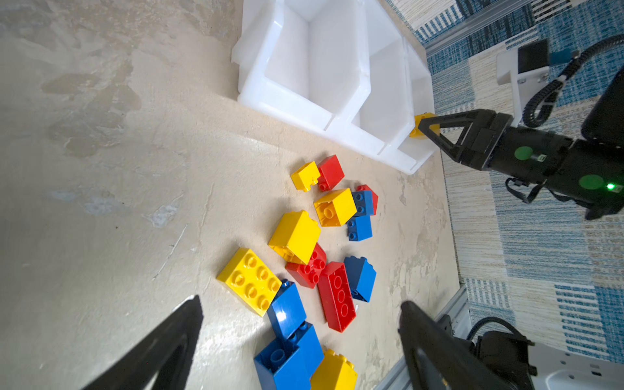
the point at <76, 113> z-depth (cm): 14.2
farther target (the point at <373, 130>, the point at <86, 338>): point at <373, 130>
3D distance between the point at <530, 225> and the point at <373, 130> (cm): 56.5
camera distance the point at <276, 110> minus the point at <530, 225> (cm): -36.4
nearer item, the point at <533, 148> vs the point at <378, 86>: point at <533, 148>
